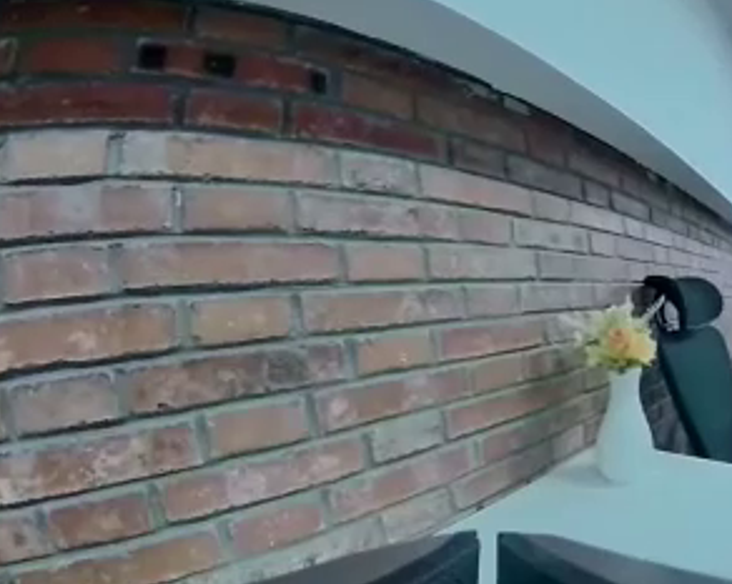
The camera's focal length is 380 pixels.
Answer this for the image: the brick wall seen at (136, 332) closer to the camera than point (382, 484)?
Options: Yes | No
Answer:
Yes
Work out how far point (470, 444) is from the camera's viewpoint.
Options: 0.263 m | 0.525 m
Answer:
0.525 m
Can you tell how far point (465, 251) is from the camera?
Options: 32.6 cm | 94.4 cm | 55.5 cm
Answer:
55.5 cm
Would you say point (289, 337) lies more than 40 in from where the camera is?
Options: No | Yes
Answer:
No
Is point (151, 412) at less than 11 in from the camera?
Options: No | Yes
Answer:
No
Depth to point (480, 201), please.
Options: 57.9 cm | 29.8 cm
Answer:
57.9 cm
